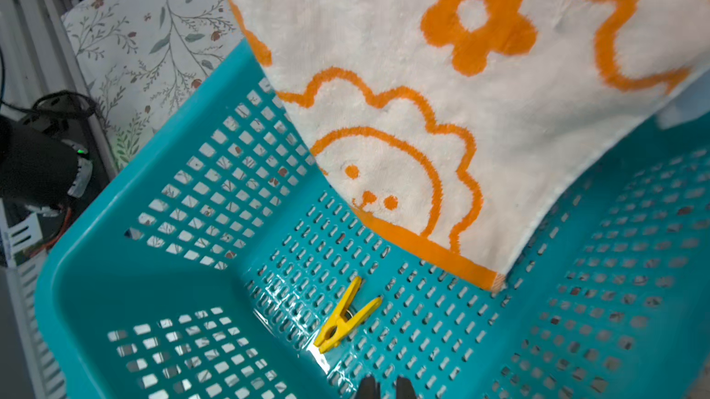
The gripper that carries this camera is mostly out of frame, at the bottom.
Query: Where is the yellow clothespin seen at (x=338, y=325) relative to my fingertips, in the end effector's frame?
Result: 3.6 centimeters to the left, 7.8 centimeters down, 10.9 centimeters forward.
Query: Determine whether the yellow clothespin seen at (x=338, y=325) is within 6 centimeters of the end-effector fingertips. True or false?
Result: False.
